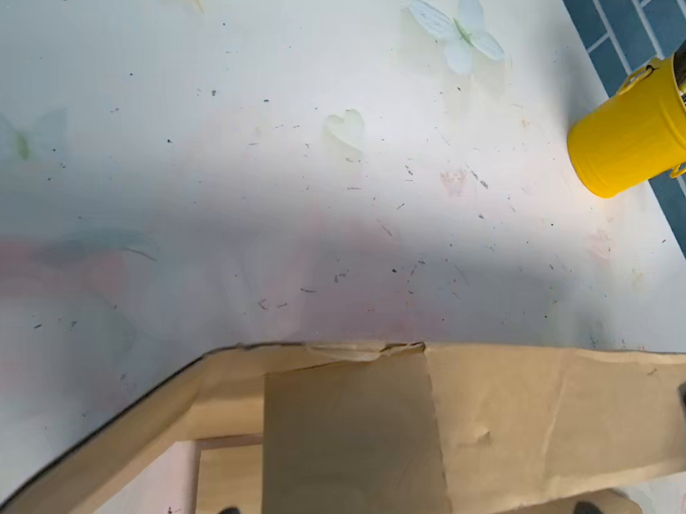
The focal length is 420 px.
The surface at (489, 159) — depth, in inches? Reply in plain English. The depth is 15.5 in.
Assess if the surface at (444, 134) is at a larger distance from the camera than the surface at (343, 259). Yes
In terms of distance from the camera, by what margin does the surface at (652, 277) exceed the surface at (585, 357), in inches? Reply in plain English. By about 11.6 in.
From where this photo was taken, how far away is the surface at (229, 487), in inches? Reply in plain English. Somewhere near 9.4 in.
what is distance of the surface at (2, 205) to the camera
In inches, please. Reply in plain English. Close to 9.7 in.
